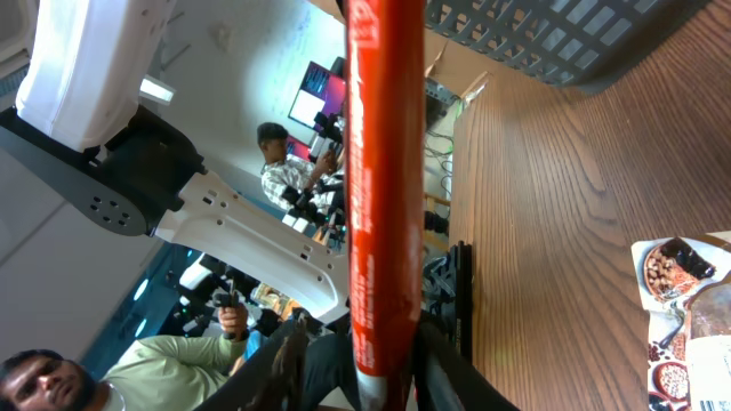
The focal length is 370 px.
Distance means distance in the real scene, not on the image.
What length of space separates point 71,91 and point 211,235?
150 mm

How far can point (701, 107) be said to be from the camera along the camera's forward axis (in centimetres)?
30.4

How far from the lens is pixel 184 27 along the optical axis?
3571 mm

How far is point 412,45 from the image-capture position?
0.059m

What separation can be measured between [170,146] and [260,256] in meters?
0.128

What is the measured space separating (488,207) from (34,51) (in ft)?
1.680

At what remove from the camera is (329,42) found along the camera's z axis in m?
3.536

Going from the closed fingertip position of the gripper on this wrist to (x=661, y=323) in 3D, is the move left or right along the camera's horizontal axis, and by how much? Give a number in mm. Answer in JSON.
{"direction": "right", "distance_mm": 188}

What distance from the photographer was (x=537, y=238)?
0.415m

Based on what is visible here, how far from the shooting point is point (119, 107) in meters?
0.269

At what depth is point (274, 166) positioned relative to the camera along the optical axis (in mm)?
2205

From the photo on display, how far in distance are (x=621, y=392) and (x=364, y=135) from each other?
306mm

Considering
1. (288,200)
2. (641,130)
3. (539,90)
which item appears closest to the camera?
(641,130)

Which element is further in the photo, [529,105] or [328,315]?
[529,105]

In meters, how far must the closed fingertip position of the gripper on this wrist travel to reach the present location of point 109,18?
0.233

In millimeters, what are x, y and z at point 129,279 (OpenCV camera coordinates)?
(-2408, 783, 3804)

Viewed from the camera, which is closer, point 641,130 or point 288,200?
point 641,130

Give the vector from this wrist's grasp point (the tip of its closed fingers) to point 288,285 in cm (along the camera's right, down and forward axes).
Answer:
(-7.4, 4.8, 27.8)

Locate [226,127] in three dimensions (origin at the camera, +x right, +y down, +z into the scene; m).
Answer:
(-1.420, -0.798, 3.870)

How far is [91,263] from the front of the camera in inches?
142.20

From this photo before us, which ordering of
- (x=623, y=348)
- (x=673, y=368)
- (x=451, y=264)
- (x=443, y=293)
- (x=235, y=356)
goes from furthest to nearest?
(x=235, y=356) → (x=451, y=264) → (x=443, y=293) → (x=623, y=348) → (x=673, y=368)

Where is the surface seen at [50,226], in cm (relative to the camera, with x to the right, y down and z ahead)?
(-294.8, 21.9, 346.9)

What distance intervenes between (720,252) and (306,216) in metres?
1.632

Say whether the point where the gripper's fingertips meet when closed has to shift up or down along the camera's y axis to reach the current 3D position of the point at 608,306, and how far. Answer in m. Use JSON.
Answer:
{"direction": "down", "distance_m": 0.049}

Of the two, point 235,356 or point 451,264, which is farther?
point 235,356

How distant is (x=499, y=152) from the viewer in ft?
1.936

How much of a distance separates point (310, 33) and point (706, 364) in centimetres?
379.8
